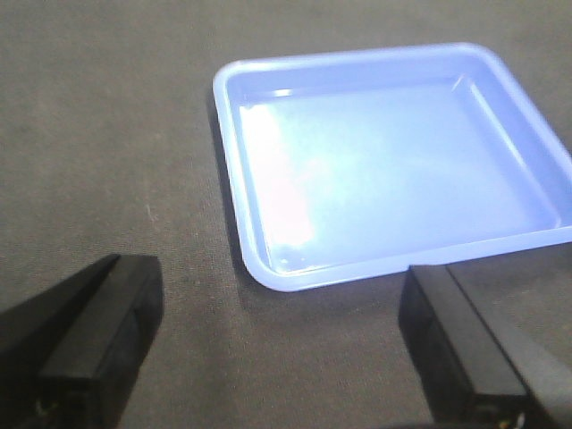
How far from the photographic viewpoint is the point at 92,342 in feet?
0.277

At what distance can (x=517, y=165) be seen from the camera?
48.0 centimetres

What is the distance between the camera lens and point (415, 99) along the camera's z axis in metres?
0.524

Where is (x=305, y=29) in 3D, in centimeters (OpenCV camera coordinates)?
(3.9, -22.0, 58.7)

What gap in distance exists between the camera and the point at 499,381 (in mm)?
75

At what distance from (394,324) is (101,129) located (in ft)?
1.115

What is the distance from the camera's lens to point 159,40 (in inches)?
21.41

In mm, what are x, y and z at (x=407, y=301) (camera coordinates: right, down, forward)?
(33, 27, 110)

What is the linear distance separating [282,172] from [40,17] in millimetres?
370

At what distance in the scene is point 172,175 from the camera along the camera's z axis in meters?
0.435

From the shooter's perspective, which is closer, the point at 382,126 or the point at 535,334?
the point at 535,334

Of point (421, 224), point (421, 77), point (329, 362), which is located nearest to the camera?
point (329, 362)

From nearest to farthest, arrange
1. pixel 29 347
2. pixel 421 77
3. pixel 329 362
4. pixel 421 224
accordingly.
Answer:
pixel 29 347
pixel 329 362
pixel 421 224
pixel 421 77

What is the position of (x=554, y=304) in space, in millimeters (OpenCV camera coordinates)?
(240, 94, 383)

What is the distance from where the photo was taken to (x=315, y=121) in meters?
0.491

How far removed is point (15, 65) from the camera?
499 millimetres

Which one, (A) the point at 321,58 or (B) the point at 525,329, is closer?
(B) the point at 525,329

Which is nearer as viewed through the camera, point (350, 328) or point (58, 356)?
point (58, 356)

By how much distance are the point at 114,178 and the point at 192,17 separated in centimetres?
26.6

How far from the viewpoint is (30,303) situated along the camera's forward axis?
3.44 inches

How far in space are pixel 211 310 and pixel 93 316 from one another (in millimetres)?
280

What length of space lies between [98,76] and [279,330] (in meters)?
0.346

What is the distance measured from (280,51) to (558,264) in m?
0.380
